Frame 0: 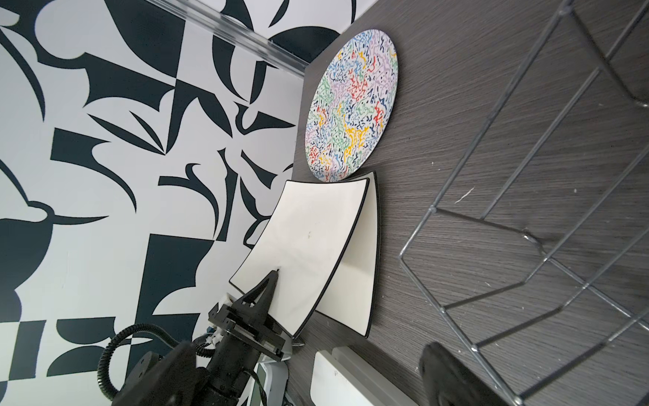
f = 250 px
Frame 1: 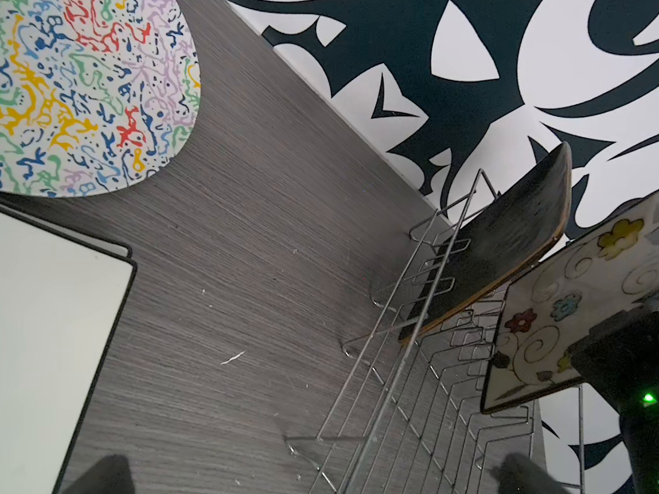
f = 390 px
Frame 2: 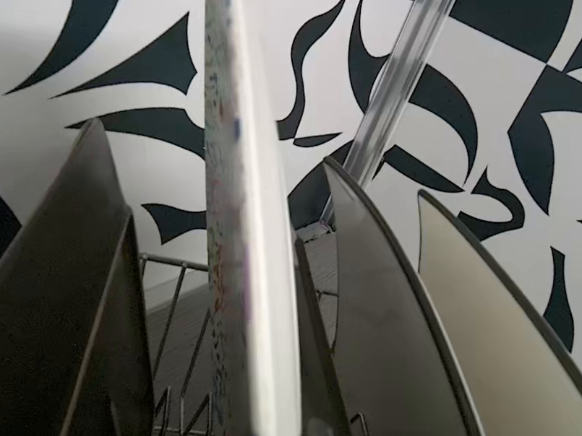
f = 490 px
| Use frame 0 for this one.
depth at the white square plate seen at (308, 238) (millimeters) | 391 |
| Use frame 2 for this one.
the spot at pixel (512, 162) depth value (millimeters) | 580 |
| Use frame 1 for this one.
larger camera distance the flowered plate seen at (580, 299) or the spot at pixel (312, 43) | spot at pixel (312, 43) |
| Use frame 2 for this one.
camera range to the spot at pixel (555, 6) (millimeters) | 517 |
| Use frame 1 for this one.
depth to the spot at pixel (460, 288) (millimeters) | 384 |
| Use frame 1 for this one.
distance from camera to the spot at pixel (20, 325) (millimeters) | 187 |
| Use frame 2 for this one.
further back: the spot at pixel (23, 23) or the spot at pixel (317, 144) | spot at pixel (317, 144) |
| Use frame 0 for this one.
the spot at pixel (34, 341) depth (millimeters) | 406 |
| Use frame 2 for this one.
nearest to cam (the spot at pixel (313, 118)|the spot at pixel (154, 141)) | spot at pixel (154, 141) |
